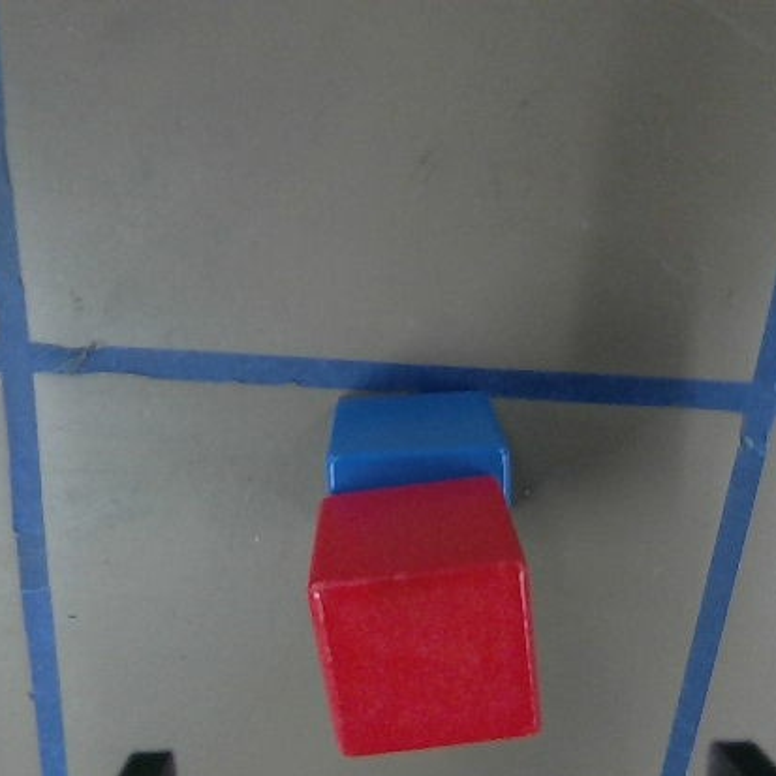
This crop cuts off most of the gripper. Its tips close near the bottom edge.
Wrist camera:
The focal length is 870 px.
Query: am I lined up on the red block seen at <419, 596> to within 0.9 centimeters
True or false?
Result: false
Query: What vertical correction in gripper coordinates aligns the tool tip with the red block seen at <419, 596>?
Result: up by 2 centimeters
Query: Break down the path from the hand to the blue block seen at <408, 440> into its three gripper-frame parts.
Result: left by 0 centimeters / up by 5 centimeters / forward by 8 centimeters
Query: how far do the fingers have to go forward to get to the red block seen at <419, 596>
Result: 4 centimeters
